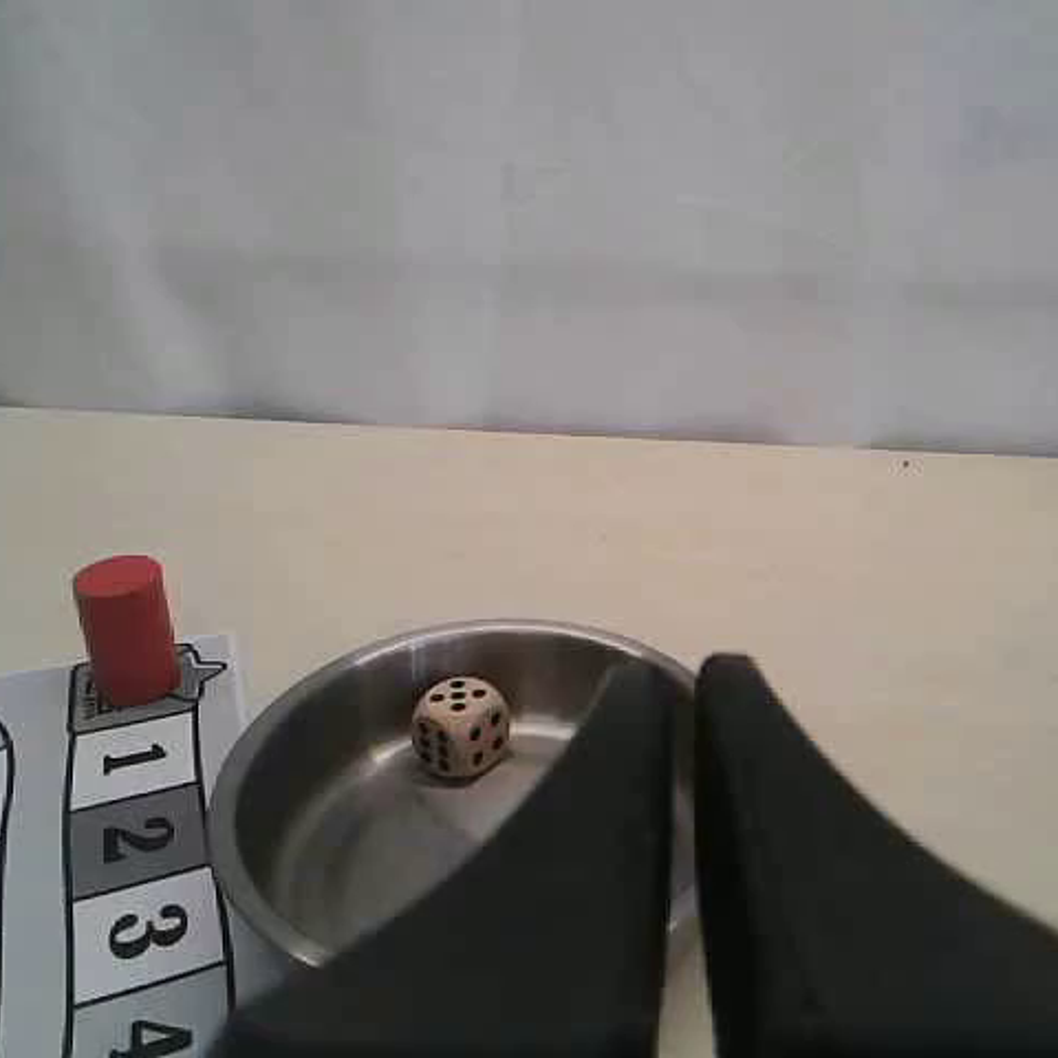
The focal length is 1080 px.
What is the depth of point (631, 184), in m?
0.667
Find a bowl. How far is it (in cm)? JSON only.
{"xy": [307, 823], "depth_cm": 39.5}
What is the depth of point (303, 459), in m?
0.691
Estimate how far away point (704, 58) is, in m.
0.630
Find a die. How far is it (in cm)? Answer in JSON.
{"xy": [461, 726], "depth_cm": 41.6}
